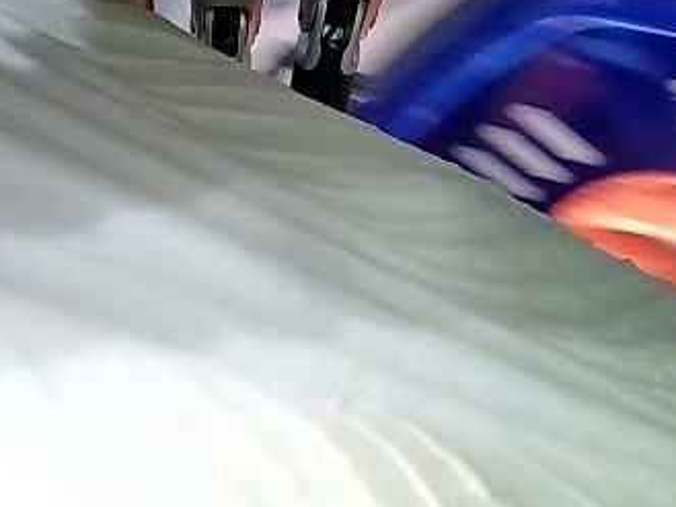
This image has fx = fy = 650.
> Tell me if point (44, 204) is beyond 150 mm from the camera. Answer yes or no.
No.
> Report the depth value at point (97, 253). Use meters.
I'd say 0.087 m.
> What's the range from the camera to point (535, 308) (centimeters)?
Looks like 10.2 cm.
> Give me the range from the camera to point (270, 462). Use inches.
I'd estimate 3.7 in.
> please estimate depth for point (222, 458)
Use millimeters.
Point (222, 458) sits about 92 mm away.
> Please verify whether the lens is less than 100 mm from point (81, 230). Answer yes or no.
Yes.
